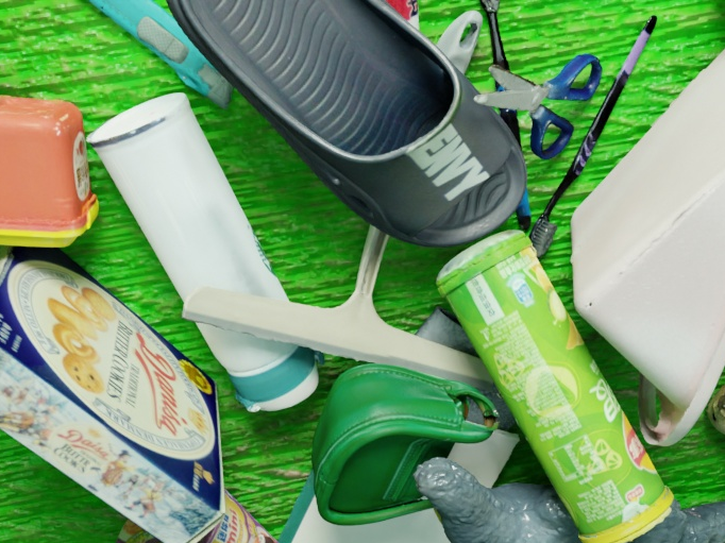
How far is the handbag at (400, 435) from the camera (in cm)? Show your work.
Edges: (313, 437), (491, 436)
Physical size across the view ≈ 13.0 cm
Size in the image = √((491 − 313)² + (437 − 436)²) = 178 px
Focal length ≈ 980 px
Distance = focal length × physical size ÷ size in the image = 980 × 13.0 ÷ 178 = 71.6 cm
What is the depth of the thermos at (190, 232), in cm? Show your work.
Edges: (132, 108), (284, 408)
Physical size across the view ≈ 23.0 cm
Size in the image = √((284 − 132)² + (408 − 108)²) = 336 px
Distance = focal length × physical size ÷ size in the image = 980 × 23.0 ÷ 336 = 67.1 cm
